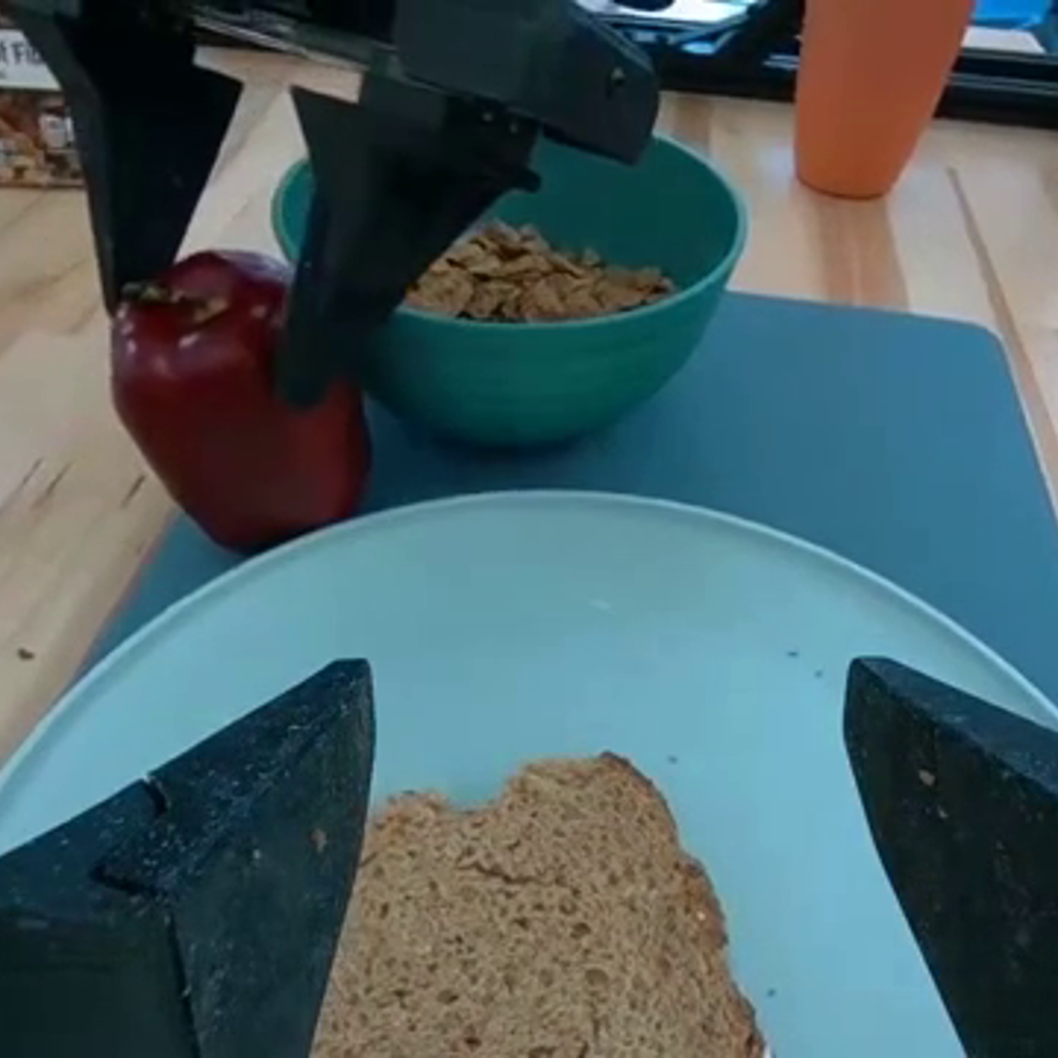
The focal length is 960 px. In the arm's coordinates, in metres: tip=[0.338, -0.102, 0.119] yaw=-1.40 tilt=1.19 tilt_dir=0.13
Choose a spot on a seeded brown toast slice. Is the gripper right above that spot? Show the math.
Seeded brown toast slice: at (533, 936)
Spot straight below the gripper: (538, 1036)
Offset right in the picture: about -0.001 m
Offset up in the picture: about 0.019 m
Picture right, in the arm's axes = (cos(yaw), sin(yaw)) = (cos(-1.40), sin(-1.40)) = (0.170, -0.985)
Picture up, in the arm's axes = (-sin(yaw), cos(yaw)) = (0.985, 0.170)
Move = offset right * picture right + offset up * picture up = -0.001 * (0.170, -0.985) + 0.019 * (0.985, 0.170) = (0.019, 0.004) m
Goal = tip + move = (0.338, -0.102) + (0.019, 0.004) = (0.357, -0.098) m
Length of the move = sqrt(0.019^2 + 0.004^2) = 0.019 m
Lined up (within 0.02 m)? 0.019 < 0.02, so yes
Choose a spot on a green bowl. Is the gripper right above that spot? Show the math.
Green bowl: at (501, 383)
Spot straight below the gripper: (538, 1036)
Offset right in the picture: about -0.012 m
Offset up in the picture: about 0.159 m
Picture right, in the arm's axes = (cos(yaw), sin(yaw)) = (cos(-1.40), sin(-1.40)) = (0.170, -0.985)
Picture up, in the arm's axes = (-sin(yaw), cos(yaw)) = (0.985, 0.170)
Move = offset right * picture right + offset up * picture up = -0.012 * (0.170, -0.985) + 0.159 * (0.985, 0.170) = (0.155, 0.039) m
Goal = tip + move = (0.338, -0.102) + (0.155, 0.039) = (0.493, -0.063) m
Length of the move = sqrt(0.155^2 + 0.039^2) = 0.160 m
Lined up (within 0.02 m)? 0.160 >= 0.02, so no
